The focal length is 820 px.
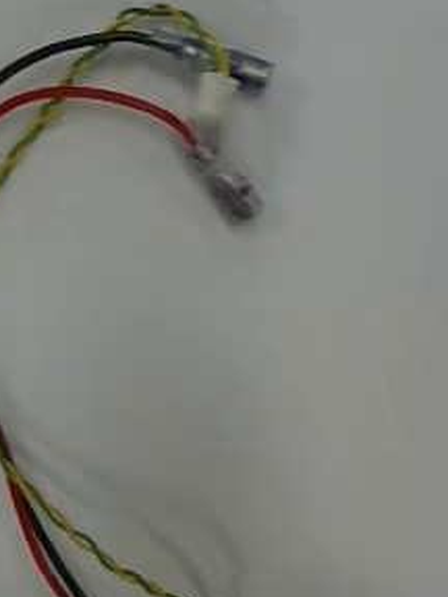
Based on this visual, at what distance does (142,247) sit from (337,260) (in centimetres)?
3.9

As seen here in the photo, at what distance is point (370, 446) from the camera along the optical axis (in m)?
0.17

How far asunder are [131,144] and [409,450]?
8.5 cm

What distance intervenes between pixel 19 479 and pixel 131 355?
0.125ft

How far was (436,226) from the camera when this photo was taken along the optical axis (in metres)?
0.16

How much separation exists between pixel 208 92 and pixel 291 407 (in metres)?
0.07

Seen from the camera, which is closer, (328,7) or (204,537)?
(328,7)

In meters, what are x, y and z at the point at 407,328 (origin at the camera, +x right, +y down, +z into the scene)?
(0.037, 0.006, 0.164)

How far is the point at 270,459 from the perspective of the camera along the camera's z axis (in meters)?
0.17

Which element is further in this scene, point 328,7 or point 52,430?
point 52,430

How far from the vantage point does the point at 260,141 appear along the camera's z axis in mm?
157

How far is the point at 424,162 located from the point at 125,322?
0.220 ft

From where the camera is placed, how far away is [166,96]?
0.16m

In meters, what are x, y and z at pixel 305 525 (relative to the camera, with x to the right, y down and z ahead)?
(0.018, 0.049, 0.177)

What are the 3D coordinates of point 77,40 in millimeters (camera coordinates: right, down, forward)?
(-27, -48, 152)

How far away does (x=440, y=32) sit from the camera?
14.9 cm

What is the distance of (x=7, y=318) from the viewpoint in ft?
0.56

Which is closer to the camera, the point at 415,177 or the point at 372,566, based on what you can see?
the point at 415,177

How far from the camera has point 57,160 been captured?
0.16m

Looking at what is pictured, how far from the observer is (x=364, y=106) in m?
0.15
